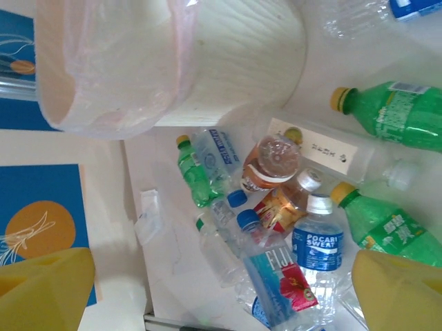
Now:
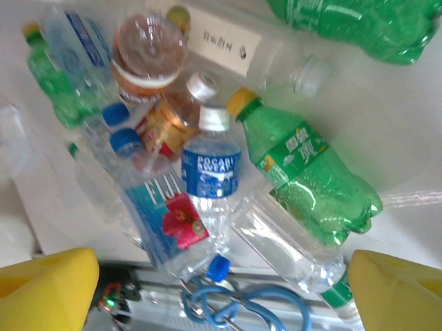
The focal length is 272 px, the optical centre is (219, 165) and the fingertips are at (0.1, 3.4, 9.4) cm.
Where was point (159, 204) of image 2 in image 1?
[276, 270]
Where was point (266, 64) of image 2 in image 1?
[363, 166]
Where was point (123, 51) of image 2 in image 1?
[260, 159]
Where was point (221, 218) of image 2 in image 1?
[327, 290]
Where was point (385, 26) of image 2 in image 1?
out of view
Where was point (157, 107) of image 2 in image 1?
[274, 195]
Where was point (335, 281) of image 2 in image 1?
out of view
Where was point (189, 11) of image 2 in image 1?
[301, 131]
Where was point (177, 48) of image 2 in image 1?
[296, 157]
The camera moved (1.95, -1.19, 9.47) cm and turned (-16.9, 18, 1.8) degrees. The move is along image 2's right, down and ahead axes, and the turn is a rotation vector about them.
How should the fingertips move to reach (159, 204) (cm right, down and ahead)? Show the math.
Match in image 1: (276, 270)
Lens distortion: small
With the camera's turn undone = (276, 270) rotated by (16.9, -18, -1.8) degrees = (190, 183)
Parallax in x = 190 − 159 = 31 px
Pixels from centre = 190 − 219 = -29 px
Depth = (focal length × move right − pixels from centre × move ahead) / parallax = (272 × 1.95 − (-29) × 9.47) / 31 = (530.4 − (-274.63)) / 31 = 805.03 / 31 = 26.0 cm
Right of the camera = (x − centre x) × depth / focal length = (159 − 219) × 26.0 / 272 = -5.7 cm
Down from the camera = (y − centre y) × depth / focal length = (204 − 165) × 26.0 / 272 = 3.7 cm
Offset = (right, down, depth) − fingertips = (-5.7, 3.7, 26.0) − (0.1, 3.4, 9.4) = (-5.8, 0.3, 16.6) cm
Would closing now pinch that exact spot? no
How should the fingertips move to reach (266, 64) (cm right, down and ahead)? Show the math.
Match in image 1: (363, 166)
Lens distortion: small
With the camera's turn undone = (363, 166) rotated by (16.9, -18, -1.8) degrees = (268, 84)
Parallax in y = 84 − 64 = 20 px
Pixels from centre = 84 − 165 = -81 px
Depth = (focal length × move down − pixels from centre × move ahead) / parallax = (272 × (-1.19) − (-81) × 9.47) / 20 = (-323.68 − (-767.07)) / 20 = 443.39 / 20 = 22.2 cm
Right of the camera = (x − centre x) × depth / focal length = (266 − 219) × 22.2 / 272 = 3.8 cm
Down from the camera = (y − centre y) × depth / focal length = (64 − 165) × 22.2 / 272 = -8.2 cm
Offset = (right, down, depth) − fingertips = (3.8, -8.2, 22.2) − (0.1, 3.4, 9.4) = (3.7, -11.6, 12.8) cm
Would closing now pinch that exact spot? no
